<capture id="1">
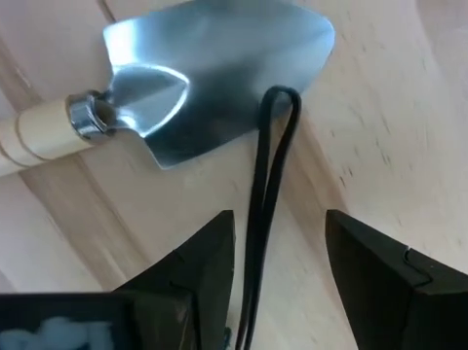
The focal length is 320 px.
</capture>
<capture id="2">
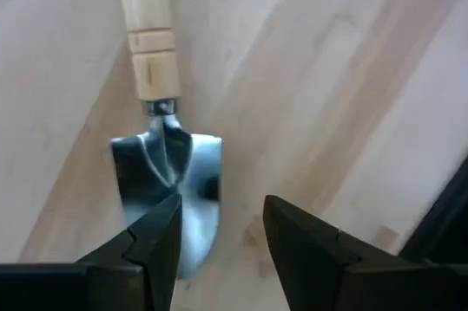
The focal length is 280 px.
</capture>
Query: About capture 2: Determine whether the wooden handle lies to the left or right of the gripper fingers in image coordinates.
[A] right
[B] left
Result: B
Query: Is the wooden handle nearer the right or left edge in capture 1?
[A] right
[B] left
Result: B
